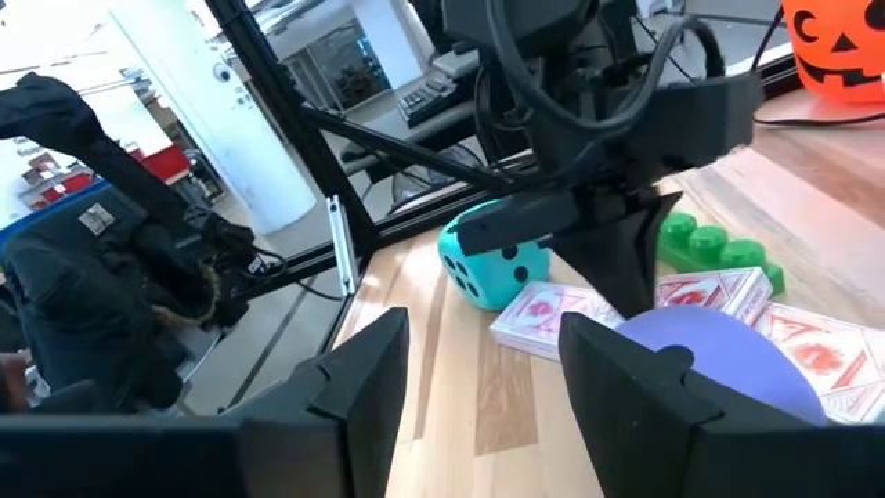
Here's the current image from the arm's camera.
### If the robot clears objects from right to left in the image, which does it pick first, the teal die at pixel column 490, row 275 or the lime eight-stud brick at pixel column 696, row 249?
The lime eight-stud brick

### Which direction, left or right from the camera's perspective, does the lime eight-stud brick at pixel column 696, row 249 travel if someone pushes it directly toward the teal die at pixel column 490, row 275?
Left

